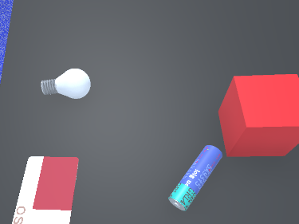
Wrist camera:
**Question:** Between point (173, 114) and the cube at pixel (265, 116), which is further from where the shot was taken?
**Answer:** point (173, 114)

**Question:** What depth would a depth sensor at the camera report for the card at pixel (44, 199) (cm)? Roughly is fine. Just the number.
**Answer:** 22

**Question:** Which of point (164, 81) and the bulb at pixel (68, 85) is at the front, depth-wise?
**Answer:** bulb at pixel (68, 85)

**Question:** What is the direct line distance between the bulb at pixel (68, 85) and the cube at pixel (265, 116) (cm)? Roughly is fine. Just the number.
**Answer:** 19

